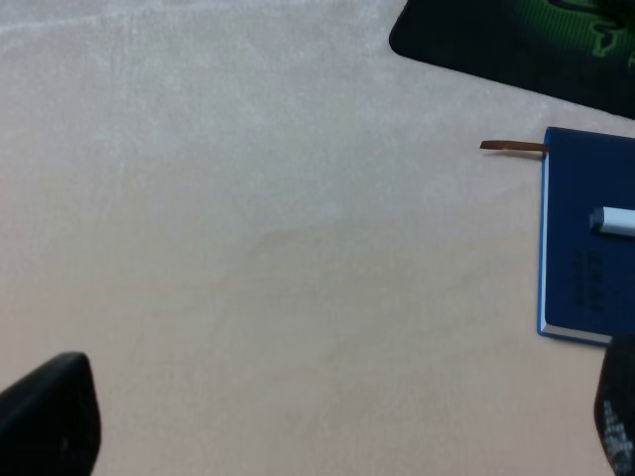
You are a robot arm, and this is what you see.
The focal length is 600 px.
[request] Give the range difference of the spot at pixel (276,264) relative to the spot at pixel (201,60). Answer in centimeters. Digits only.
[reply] -9.2
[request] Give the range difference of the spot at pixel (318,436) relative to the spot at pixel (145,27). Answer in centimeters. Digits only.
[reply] -16.7
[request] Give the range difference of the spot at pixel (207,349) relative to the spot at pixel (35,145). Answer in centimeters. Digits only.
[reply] -8.1
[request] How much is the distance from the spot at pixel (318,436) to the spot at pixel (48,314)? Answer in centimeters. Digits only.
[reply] 18.2
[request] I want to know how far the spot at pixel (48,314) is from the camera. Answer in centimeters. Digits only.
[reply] 37.4
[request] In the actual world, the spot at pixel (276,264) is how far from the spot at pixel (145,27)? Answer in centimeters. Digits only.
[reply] 24.9
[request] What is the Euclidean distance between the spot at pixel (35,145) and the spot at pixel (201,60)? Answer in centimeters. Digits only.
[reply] 14.0
